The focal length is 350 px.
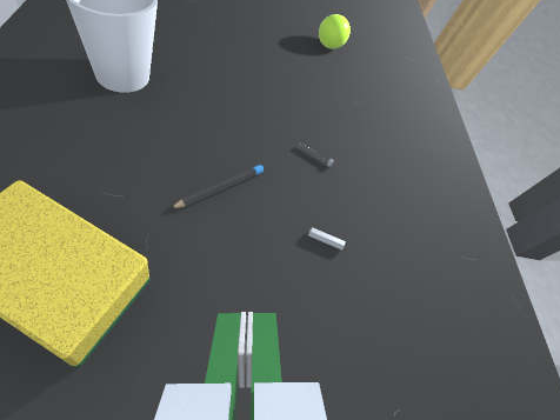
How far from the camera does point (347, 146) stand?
1.196ft

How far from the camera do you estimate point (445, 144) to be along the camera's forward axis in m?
0.410

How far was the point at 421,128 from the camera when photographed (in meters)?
0.414

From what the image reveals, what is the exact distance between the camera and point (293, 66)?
0.418 metres

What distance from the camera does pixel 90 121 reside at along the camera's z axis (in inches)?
11.65

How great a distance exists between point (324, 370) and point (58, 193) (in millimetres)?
232

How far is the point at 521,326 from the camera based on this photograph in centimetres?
29.9

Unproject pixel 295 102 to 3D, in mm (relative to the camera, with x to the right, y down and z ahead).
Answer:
(17, -119, 382)

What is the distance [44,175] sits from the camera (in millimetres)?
258

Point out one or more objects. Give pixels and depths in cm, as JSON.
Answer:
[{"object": "bolt", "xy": [317, 154], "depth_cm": 33.8}, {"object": "cup", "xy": [114, 34], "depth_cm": 26.8}, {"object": "ball", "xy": [334, 31], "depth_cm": 42.9}, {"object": "sponge", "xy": [40, 270], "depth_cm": 19.0}]

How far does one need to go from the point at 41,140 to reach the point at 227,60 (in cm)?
21.3

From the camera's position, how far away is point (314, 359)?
0.785 ft

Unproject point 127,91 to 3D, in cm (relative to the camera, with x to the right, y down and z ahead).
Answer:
(-14.7, -11.5, 32.5)

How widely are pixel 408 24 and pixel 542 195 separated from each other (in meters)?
1.484

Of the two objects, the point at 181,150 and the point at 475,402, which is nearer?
the point at 475,402

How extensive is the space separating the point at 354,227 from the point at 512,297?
0.490 ft
